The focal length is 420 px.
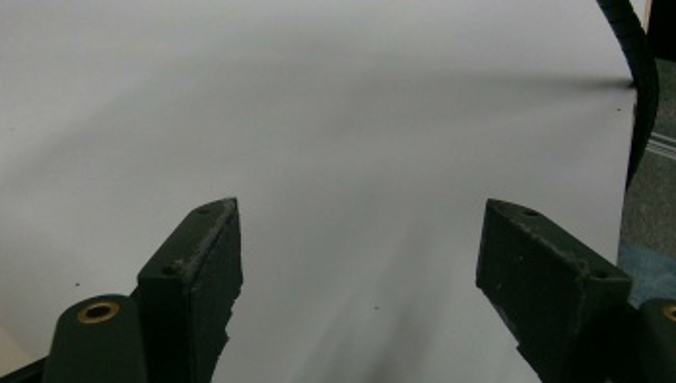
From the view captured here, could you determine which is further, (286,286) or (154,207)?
(154,207)

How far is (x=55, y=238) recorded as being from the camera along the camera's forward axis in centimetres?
16.3

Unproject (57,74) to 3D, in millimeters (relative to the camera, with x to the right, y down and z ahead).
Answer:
(-158, -65, 232)

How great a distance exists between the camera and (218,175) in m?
0.19

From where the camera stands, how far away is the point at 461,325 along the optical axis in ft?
0.49

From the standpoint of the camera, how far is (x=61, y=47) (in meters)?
0.25

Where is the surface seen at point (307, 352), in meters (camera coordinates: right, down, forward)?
(-0.010, 0.054, 0.140)

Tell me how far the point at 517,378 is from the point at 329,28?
0.23 m

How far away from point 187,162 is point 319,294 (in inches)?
3.56

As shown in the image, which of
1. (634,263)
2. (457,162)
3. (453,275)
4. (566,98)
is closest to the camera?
(453,275)

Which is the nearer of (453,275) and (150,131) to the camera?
(453,275)

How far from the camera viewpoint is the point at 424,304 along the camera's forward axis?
0.507ft

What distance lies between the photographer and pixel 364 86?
0.24m

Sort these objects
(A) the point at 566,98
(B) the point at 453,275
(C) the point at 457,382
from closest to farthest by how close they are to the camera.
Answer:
(C) the point at 457,382 < (B) the point at 453,275 < (A) the point at 566,98

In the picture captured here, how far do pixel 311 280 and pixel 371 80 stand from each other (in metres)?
0.13

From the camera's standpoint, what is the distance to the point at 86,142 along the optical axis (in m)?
0.20

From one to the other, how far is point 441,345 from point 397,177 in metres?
0.08

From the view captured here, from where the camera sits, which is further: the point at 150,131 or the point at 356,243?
the point at 150,131

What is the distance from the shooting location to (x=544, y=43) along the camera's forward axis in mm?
279

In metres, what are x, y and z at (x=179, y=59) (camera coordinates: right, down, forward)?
(-0.093, -0.078, 0.246)

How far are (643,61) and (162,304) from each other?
0.878 feet

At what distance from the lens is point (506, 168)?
203mm

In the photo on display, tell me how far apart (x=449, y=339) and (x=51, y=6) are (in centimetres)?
32.0
